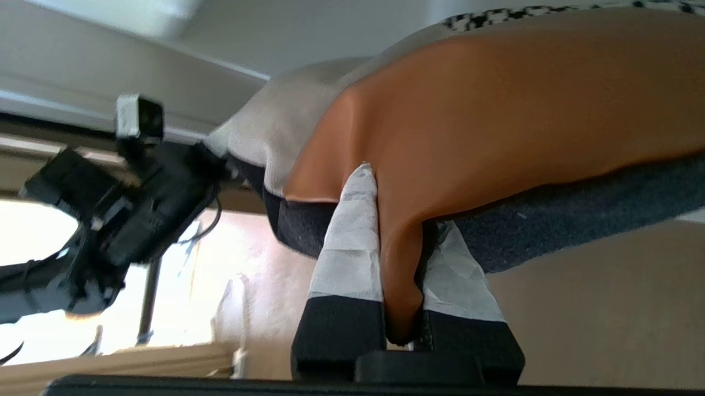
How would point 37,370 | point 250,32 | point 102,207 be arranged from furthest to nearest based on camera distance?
point 37,370 → point 250,32 → point 102,207

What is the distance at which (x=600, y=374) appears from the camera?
45.1cm

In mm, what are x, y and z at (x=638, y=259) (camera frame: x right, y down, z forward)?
(345, 73, 425)

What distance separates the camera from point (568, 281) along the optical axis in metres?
0.494

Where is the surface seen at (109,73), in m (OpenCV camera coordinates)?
(-0.302, -0.155, 0.434)

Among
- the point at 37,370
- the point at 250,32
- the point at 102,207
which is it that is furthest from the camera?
the point at 37,370

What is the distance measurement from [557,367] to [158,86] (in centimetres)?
66.8

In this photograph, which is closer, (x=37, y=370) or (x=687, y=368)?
(x=687, y=368)

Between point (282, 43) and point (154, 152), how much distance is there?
25.7 cm

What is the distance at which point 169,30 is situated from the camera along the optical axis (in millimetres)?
443

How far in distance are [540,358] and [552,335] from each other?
1.61 inches

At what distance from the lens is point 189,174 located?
362mm

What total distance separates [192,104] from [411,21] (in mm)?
394

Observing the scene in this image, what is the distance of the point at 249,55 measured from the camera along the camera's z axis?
1.637 feet

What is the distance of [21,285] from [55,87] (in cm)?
22.5

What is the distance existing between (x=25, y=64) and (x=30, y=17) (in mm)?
50

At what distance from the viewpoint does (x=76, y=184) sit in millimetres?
344

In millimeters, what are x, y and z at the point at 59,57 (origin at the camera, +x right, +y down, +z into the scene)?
(-339, -163, 404)

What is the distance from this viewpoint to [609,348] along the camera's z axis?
447mm

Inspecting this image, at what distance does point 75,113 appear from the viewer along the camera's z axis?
43.2cm

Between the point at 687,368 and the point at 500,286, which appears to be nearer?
the point at 687,368

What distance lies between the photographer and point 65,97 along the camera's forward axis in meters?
0.415
